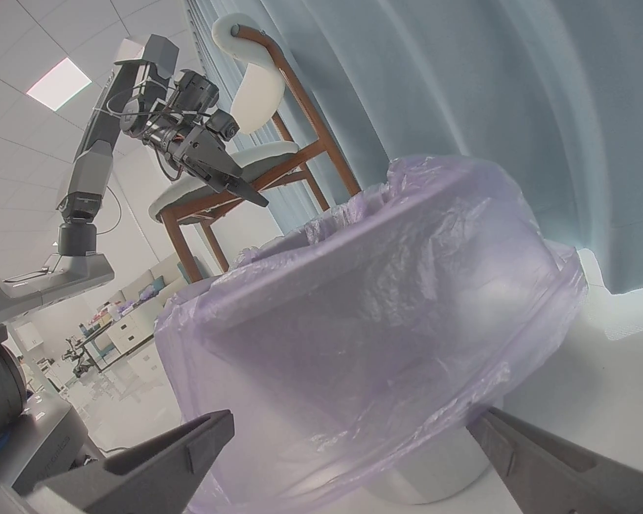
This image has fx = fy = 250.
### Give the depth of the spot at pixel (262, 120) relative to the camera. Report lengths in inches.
Estimated at 31.0 in.

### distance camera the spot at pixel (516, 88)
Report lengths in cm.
Estimated at 26.0 cm.

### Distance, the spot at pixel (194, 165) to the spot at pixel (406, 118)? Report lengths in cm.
38.8 cm

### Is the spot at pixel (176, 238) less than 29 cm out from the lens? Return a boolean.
False

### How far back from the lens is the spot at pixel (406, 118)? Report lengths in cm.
It's roughly 45.6 cm from the lens.

